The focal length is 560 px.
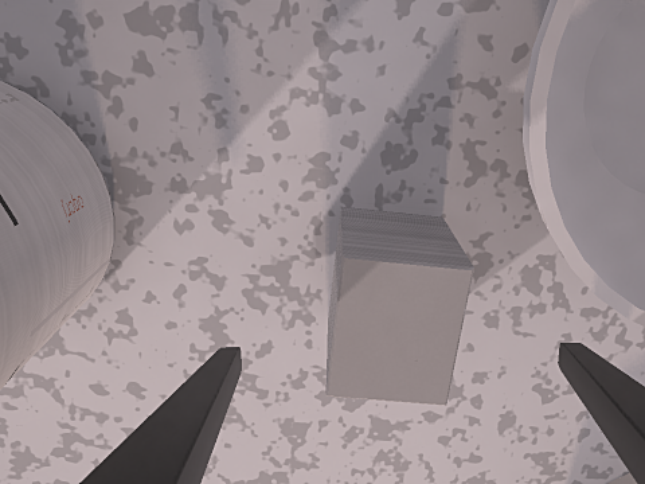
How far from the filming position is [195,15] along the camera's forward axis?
13.0 centimetres

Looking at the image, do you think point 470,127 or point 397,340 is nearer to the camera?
point 397,340

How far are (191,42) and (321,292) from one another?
69 millimetres

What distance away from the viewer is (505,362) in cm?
15.8

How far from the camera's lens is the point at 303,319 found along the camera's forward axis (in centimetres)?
15.5

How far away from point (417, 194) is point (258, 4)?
5.8 centimetres

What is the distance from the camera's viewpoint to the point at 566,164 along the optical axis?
127 millimetres

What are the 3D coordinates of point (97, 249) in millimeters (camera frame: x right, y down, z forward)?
(-51, 2, 133)

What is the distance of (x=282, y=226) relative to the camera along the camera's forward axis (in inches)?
5.75

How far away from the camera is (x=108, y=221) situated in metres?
0.138

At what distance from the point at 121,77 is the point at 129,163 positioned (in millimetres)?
20

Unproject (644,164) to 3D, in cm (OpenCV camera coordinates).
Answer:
(7.9, -1.9, 13.4)

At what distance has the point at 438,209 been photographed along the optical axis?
0.144 metres

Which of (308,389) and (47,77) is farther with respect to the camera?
(308,389)

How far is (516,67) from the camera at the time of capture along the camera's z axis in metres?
0.132

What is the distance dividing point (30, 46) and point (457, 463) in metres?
0.160
